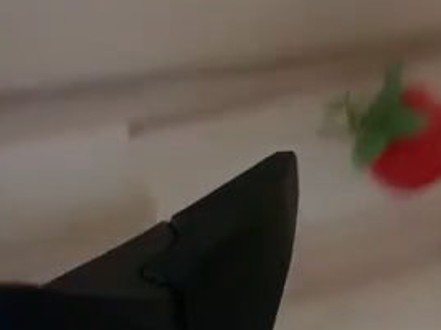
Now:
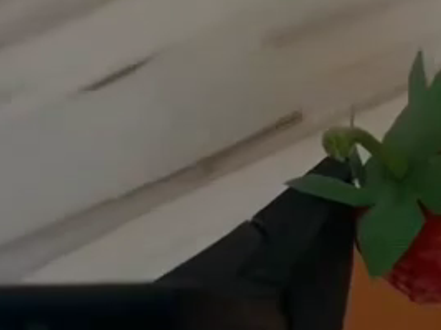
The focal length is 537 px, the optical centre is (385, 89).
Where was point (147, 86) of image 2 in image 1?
out of view
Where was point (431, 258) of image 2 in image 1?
moved
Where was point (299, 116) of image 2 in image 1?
out of view
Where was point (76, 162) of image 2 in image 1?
[360, 2]
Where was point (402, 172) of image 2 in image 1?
moved
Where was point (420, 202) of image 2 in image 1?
moved
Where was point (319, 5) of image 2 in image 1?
out of view
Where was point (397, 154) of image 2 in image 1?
moved
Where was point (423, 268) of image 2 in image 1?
moved
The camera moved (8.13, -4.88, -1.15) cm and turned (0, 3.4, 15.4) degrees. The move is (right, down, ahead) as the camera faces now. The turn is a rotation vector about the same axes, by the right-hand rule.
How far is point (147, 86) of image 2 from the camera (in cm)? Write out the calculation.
Match in image 1: out of view, so can't triangulate
Depth by eye ≈ 18.5 cm
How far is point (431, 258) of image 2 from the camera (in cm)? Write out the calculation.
Match in image 1: it moved, so can't triangulate
Depth by eye ≈ 8.6 cm
